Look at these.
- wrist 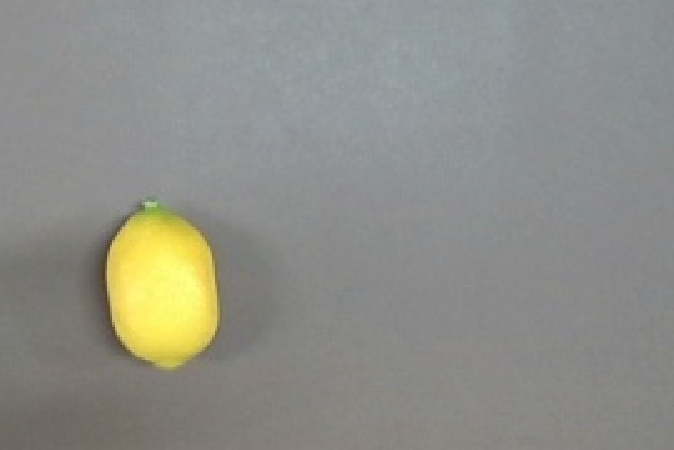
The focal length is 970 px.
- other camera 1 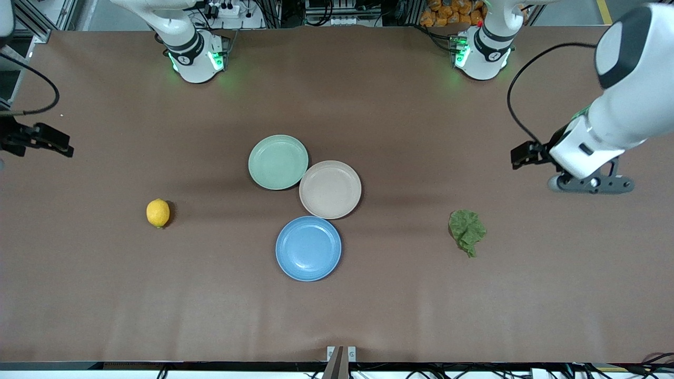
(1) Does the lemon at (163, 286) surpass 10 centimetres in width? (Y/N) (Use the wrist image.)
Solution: N.
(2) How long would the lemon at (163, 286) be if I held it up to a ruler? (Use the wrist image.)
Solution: Physically, the lemon at (163, 286) is about 9.4 centimetres in length.
